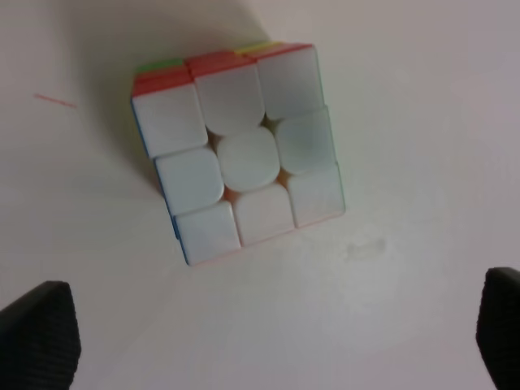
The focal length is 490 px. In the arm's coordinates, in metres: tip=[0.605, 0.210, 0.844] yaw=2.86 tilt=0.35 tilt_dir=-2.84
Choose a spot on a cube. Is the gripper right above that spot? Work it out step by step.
Cube: pixel (190, 178)
Going straight down, the gripper lands at: (234, 255)
Error right in the picture ≈ -0.013 m
Error up in the picture ≈ 0.027 m
Picture right, in the arm's axes = (cos(yaw), sin(yaw)) = (cos(2.86), sin(2.86)) = (-0.961, 0.278)
Picture up, in the arm's axes = (-sin(yaw), cos(yaw)) = (-0.278, -0.961)
Move = error right × picture right + error up × picture up = -0.013 × (-0.961, 0.278) + 0.027 × (-0.278, -0.961) = (0.005, -0.030) m
New position = tip + move = (0.605, 0.210) + (0.005, -0.030) = (0.610, 0.180) m
Distance to move = √(0.005² + (-0.030)²) = 0.030 m
Lined up (within 0.02 m)? 0.030 ≥ 0.02, so no
